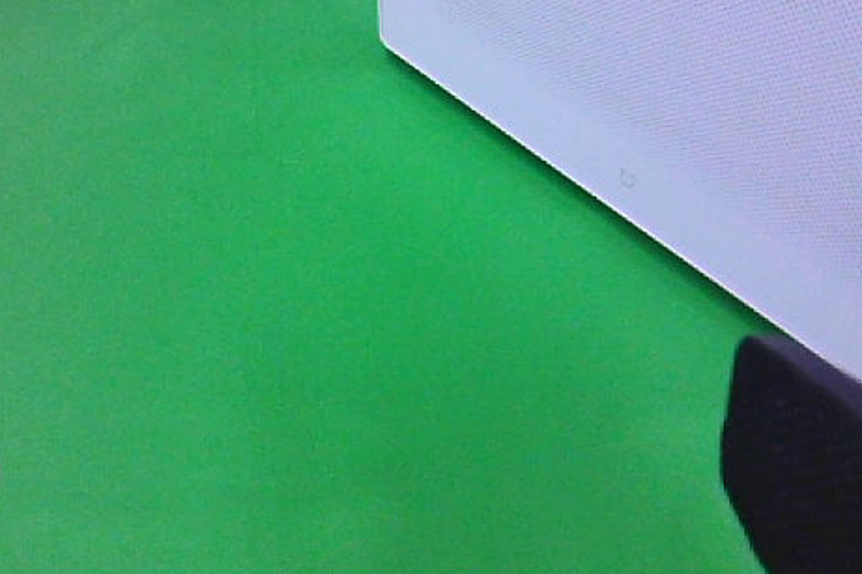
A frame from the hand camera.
What lateral correction lines the TCP up with the green cloth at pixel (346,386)? -> left 0.1 inches
How far ahead of the fingertips, along the gripper's axis, is the green cloth? -> 9.7 inches
